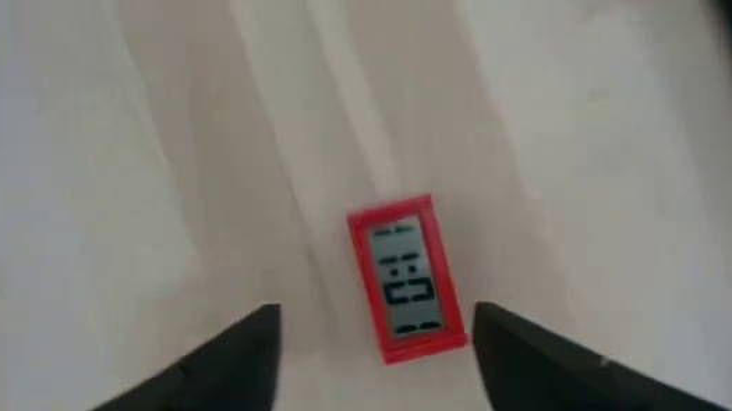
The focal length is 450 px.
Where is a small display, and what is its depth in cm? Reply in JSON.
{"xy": [399, 250], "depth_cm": 18.4}
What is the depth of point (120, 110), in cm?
19.8
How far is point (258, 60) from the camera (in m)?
0.196
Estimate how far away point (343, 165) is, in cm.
19.4
